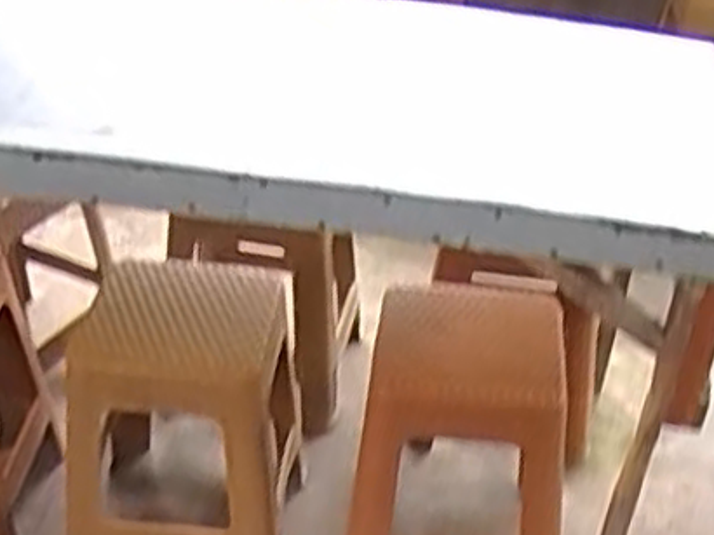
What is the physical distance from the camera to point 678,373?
1586mm

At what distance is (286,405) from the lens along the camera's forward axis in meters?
2.00

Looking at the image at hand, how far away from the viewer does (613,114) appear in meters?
2.10

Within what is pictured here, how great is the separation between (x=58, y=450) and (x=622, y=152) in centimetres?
120.2

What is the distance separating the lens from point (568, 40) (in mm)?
2043

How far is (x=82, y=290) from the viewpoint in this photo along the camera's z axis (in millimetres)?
2512

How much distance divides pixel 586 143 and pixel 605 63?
7.17 inches

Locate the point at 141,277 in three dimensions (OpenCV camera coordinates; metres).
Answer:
(-0.361, 0.018, 1.872)

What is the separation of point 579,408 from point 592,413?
0.03 metres

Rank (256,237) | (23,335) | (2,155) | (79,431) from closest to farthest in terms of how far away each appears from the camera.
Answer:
(2,155) < (79,431) < (23,335) < (256,237)

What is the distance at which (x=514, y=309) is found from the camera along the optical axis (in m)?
1.70

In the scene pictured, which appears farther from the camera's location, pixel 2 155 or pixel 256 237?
pixel 256 237

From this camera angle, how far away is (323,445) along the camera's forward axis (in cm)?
222.9

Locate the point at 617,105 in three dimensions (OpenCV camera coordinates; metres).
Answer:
(0.495, -0.308, 2.077)

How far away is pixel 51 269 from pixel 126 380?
862 mm

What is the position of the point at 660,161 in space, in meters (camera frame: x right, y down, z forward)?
(0.566, -0.198, 2.025)

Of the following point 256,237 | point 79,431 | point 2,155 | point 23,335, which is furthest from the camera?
point 256,237

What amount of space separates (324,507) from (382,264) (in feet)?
2.63

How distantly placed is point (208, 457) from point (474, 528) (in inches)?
20.90

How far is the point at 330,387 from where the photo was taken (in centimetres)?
220.7

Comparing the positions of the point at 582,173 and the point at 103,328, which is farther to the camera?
the point at 582,173

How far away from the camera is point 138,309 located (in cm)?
180.2

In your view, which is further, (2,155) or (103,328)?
(103,328)
